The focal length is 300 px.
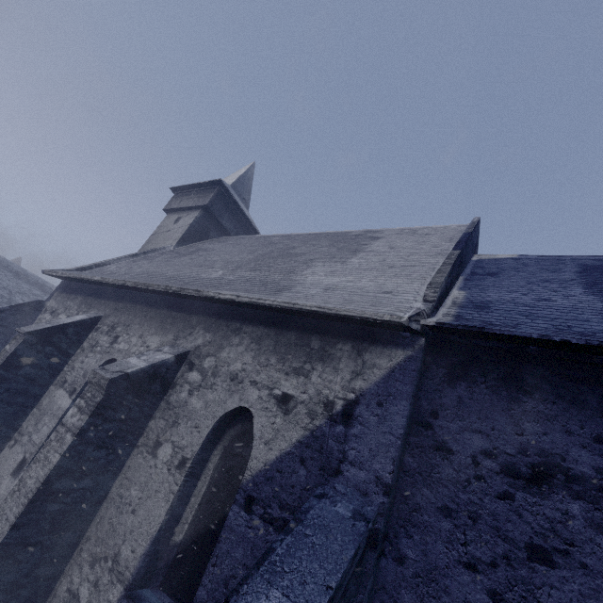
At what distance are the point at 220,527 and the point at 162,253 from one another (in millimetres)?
11895

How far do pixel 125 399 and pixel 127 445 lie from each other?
833 mm

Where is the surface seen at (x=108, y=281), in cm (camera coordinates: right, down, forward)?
(-538, -57, 842)

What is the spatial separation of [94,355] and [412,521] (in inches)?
311

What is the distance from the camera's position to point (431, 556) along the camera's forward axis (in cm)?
322

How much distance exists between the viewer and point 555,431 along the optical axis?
3326mm

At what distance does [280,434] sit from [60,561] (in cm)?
395

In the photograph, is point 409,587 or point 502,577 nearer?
point 502,577

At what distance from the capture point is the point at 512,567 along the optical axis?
9.61 feet

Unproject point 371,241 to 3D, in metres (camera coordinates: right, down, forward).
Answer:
(2.24, -1.91, 9.62)

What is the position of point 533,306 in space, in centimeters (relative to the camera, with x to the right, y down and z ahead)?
(361, 8, 469)

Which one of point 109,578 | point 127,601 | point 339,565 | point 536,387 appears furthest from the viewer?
point 109,578

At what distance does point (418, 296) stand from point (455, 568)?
340 centimetres

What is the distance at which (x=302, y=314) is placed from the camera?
16.9ft

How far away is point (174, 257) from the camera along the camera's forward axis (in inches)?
478

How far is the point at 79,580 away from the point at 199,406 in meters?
2.84

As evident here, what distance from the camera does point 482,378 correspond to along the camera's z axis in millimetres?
3918

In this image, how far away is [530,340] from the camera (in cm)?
359

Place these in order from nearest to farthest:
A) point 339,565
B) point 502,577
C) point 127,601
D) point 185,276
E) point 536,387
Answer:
point 339,565 < point 502,577 < point 536,387 < point 127,601 < point 185,276

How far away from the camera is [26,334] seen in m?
7.33

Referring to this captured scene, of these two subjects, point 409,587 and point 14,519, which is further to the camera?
point 14,519

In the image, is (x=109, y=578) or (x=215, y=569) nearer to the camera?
(x=215, y=569)

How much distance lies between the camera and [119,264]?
40.8 feet
